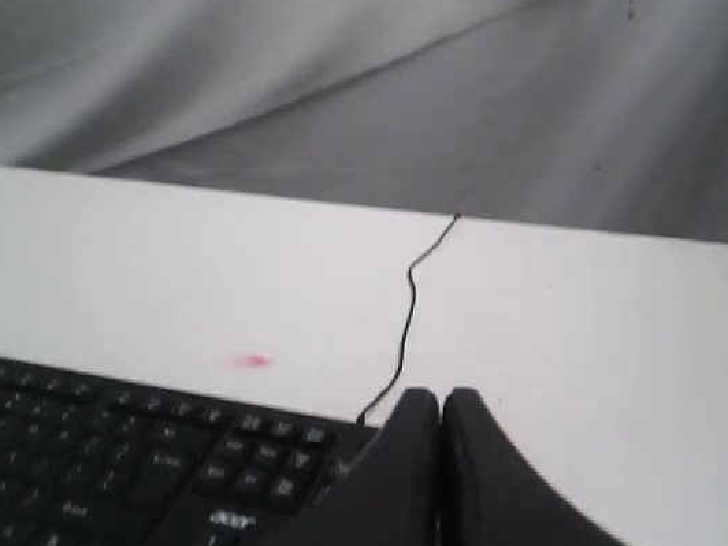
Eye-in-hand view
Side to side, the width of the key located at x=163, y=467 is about 1.2 inches.
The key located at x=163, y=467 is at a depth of 13.5 inches.
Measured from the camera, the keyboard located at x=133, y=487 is 13.1 inches away.
